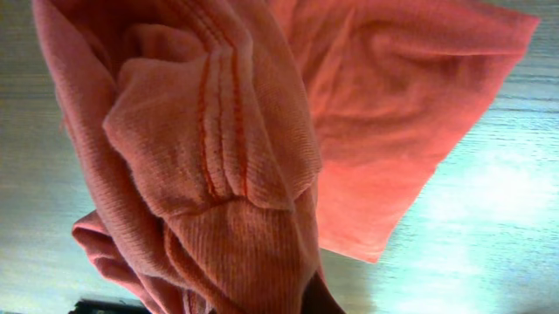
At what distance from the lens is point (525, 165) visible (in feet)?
0.726

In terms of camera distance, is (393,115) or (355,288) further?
(355,288)

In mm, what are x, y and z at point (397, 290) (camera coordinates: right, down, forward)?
(131, 149, 315)

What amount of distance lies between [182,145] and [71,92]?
3.6 centimetres

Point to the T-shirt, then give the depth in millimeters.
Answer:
(367, 122), 178 millimeters

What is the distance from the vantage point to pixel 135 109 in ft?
0.223

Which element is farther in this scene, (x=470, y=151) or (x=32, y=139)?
(x=32, y=139)

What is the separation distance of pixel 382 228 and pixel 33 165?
14.26 inches

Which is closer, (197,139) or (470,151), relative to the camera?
(197,139)

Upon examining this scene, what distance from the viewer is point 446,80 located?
6.42 inches

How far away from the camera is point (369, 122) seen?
178mm

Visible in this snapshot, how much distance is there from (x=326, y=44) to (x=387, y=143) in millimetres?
72

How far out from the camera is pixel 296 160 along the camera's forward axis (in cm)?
7.4

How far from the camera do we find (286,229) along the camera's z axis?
2.53 inches

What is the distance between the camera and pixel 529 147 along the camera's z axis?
0.702 feet

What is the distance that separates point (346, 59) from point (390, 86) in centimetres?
3.1

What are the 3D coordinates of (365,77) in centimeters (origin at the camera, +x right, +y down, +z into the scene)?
(5.1, -4.8, 16.9)

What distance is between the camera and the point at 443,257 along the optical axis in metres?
0.281
